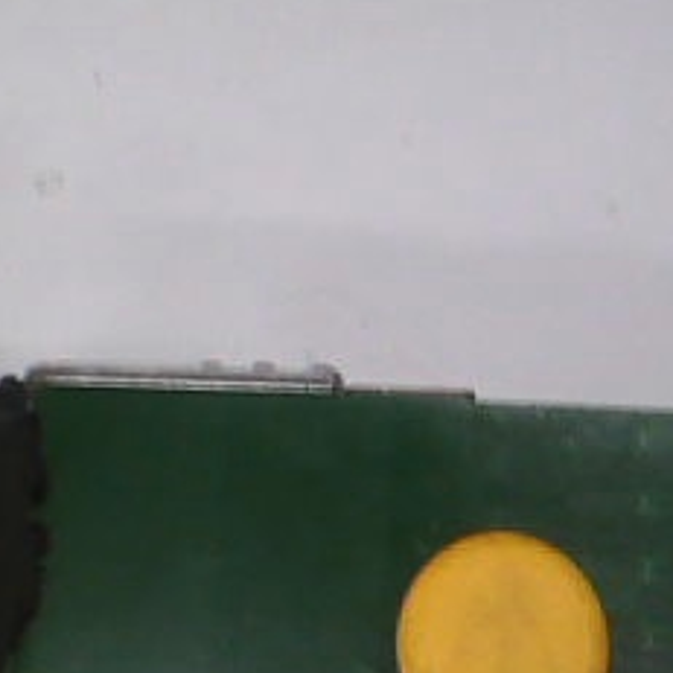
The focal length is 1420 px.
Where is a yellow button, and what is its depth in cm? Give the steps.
Location: (505, 633)
Edge pixels: (397, 645), (607, 645)
Apparent size = 607 − 397 = 210 px
True size ≈ 4.0 cm
Depth = focal length × true size ÷ apparent size = 1420 × 4.0 ÷ 210 = 27.0 cm
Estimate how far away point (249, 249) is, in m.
0.445
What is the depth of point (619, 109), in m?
0.469
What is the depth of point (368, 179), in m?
0.457
